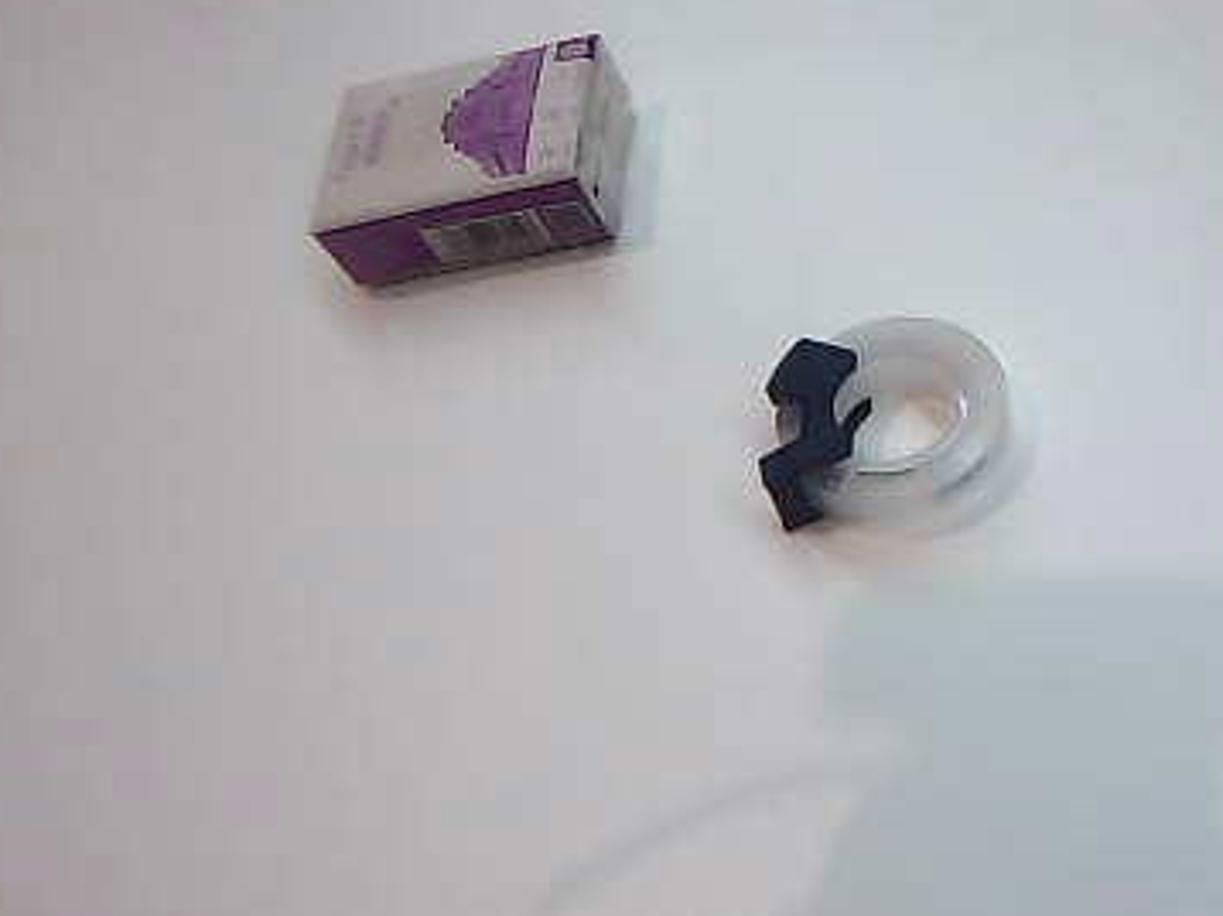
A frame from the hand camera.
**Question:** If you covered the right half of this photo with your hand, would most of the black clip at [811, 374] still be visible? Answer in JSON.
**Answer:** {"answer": "no"}

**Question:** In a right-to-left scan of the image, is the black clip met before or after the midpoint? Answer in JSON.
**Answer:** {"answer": "before"}

